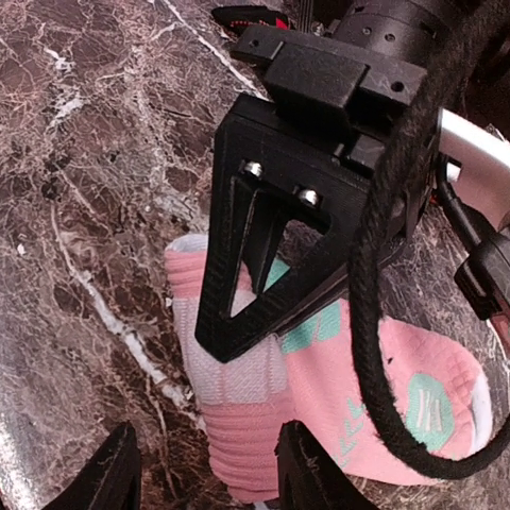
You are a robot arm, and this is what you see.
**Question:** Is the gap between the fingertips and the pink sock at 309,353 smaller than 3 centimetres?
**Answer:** No.

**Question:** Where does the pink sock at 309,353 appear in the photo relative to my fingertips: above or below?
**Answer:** Above.

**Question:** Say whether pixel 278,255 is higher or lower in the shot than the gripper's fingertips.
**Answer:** Higher.

